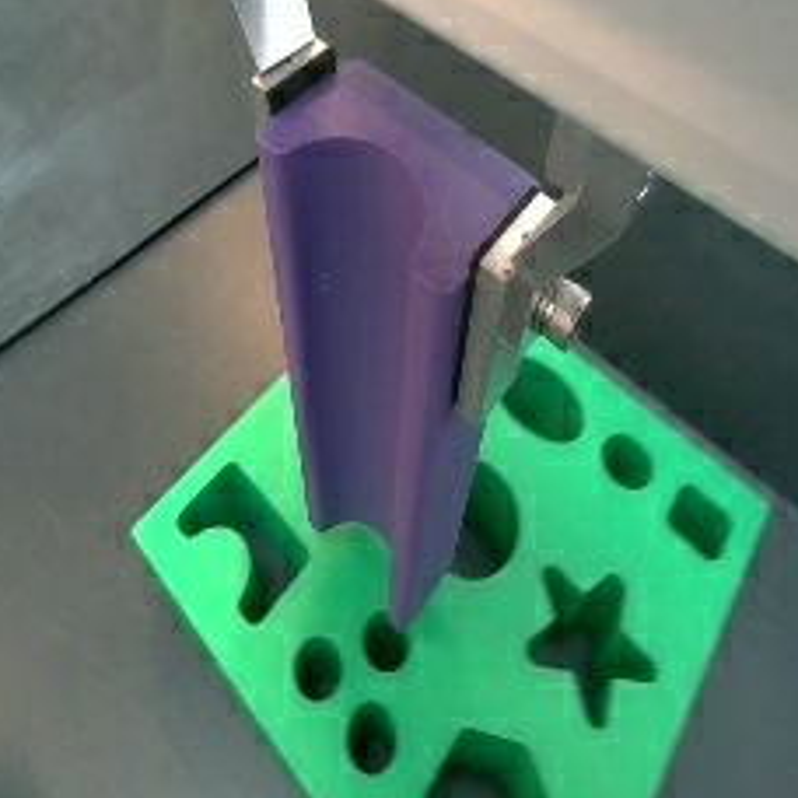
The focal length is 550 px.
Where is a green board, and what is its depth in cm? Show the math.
Position in the image: (526, 659)
Edge pixels: (295, 775), (657, 413)
Span in the image = √((657 - 295)² + (775 - 413)²) = 512 px
Physical span ≈ 23.6 cm
Distance = focal length × physical span / span in the image = 550 × 23.6 / 512 = 25.4 cm
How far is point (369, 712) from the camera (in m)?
0.240
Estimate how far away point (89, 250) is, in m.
0.416
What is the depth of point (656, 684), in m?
0.237
